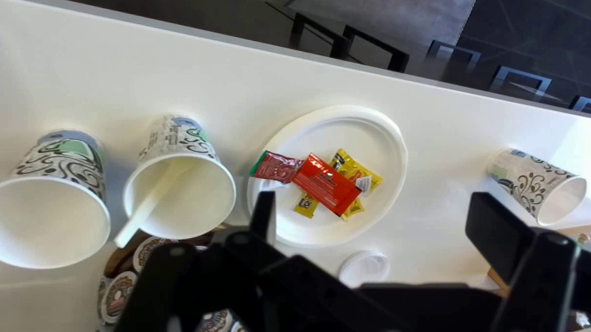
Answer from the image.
Along the camera's viewing axis, the white plate at (379, 133) is 0.459 metres out.
The segment joining the white spoon at (143, 214) and the patterned paper cup at (210, 196) has a length of 0.061 metres.
A string stretched from the white plate at (379, 133) to the surface at (177, 37) would measure 0.262 metres.
The depth of the patterned paper cup at (210, 196) is 0.340 metres.
The white spoon at (143, 214) appears at a camera distance of 0.302 metres.
The camera is separated from the surface at (197, 160) by 0.374 metres.
The straight-line distance between the surface at (354, 223) and the surface at (197, 160) is 0.263 metres.
